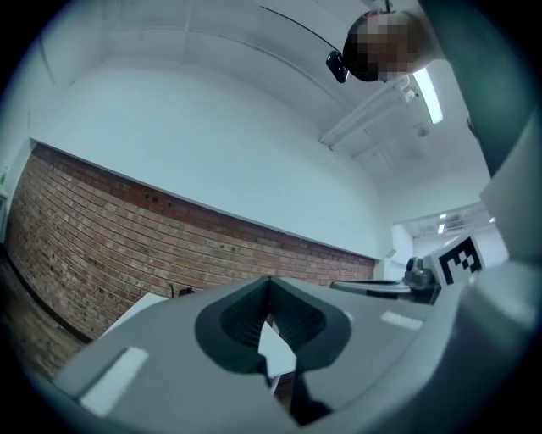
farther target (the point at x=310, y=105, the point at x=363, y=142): the point at x=363, y=142
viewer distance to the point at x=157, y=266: 63.5 centimetres
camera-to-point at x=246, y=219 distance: 87.4 centimetres
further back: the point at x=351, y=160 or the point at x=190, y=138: the point at x=351, y=160
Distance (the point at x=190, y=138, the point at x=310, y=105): 154.4 centimetres
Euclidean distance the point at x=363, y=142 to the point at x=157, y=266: 289.5 centimetres
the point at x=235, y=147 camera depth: 90.4 centimetres
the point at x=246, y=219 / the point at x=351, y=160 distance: 205.1 centimetres
